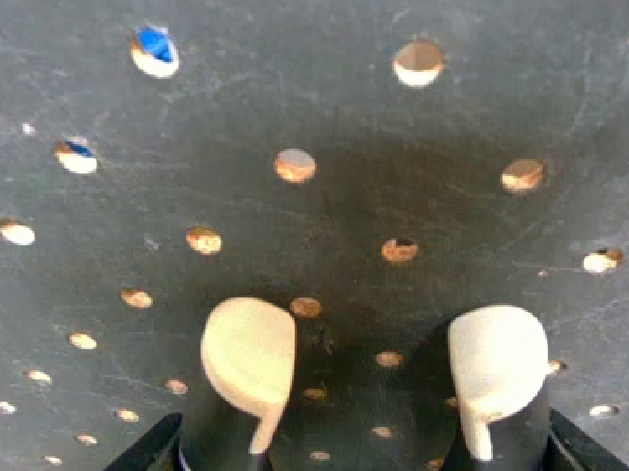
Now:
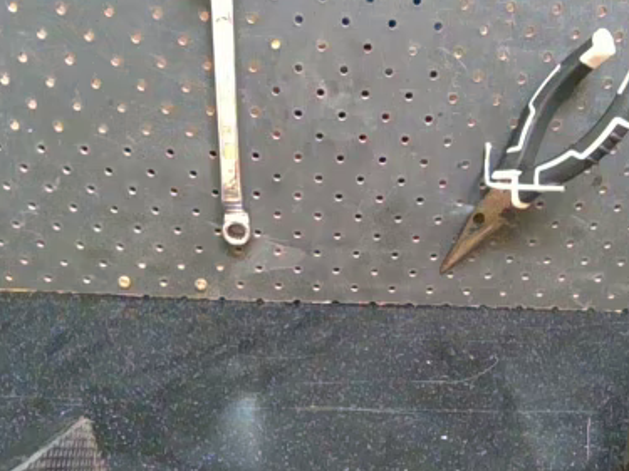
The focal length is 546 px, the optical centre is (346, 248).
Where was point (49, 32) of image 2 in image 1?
out of view
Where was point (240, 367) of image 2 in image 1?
out of view
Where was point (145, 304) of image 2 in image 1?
out of view
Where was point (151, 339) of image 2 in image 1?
out of view
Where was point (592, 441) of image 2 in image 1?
out of view
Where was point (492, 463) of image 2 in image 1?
out of view
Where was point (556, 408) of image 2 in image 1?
out of view
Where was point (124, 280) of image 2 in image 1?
out of view
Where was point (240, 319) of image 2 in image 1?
out of view
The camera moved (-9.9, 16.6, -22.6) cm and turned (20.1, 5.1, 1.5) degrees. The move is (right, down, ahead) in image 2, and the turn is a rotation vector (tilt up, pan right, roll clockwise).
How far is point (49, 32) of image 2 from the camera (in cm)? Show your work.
Match in image 1: out of view, so can't triangulate
Depth by eye ≈ 30.2 cm
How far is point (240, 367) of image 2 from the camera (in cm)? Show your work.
Match in image 1: out of view, so can't triangulate
Depth by eye ≈ 32.2 cm
